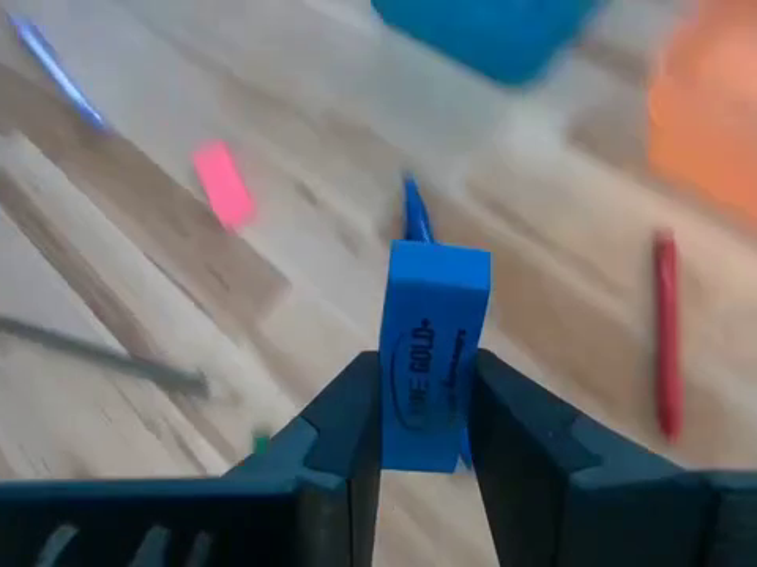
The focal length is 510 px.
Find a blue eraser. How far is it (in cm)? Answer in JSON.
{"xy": [436, 315], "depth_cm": 9.1}
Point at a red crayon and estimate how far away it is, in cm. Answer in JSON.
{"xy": [666, 329], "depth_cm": 21.4}
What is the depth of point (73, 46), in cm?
34.4
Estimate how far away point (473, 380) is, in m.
0.09
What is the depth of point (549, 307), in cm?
22.9
